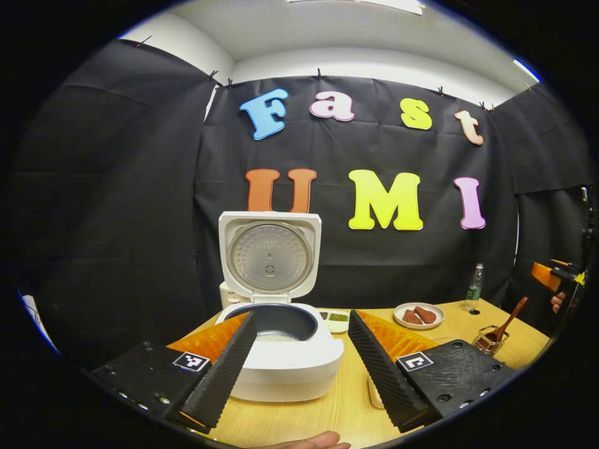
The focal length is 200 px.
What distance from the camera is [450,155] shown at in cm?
69.1

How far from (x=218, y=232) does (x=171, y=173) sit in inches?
14.20

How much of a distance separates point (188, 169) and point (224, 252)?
0.59m

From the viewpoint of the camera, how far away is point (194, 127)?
760 mm

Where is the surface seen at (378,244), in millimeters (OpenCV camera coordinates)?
(318, 93, 756)

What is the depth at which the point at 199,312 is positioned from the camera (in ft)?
2.52

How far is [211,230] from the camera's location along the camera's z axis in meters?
0.82

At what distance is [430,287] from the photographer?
2.306ft

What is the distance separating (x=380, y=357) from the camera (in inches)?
2.85

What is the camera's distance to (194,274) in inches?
30.81

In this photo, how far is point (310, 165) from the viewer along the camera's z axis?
2.675ft

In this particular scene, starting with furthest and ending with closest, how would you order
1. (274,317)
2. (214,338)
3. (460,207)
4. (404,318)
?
(460,207), (404,318), (274,317), (214,338)

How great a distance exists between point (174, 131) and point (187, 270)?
69.7 cm

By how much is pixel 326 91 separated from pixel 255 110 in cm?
38.1

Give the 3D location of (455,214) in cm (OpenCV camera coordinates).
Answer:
(68.8, -5.3, 68.2)

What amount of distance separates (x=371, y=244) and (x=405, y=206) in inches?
9.26

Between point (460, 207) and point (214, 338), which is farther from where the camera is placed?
point (460, 207)

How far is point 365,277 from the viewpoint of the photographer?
2.477ft

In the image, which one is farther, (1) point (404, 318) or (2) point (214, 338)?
(1) point (404, 318)

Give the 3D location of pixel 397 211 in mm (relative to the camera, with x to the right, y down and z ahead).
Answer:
(406, -62, 753)

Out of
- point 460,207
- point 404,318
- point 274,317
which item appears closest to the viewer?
point 274,317

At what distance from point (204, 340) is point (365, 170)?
840 mm

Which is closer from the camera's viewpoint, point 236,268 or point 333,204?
point 236,268
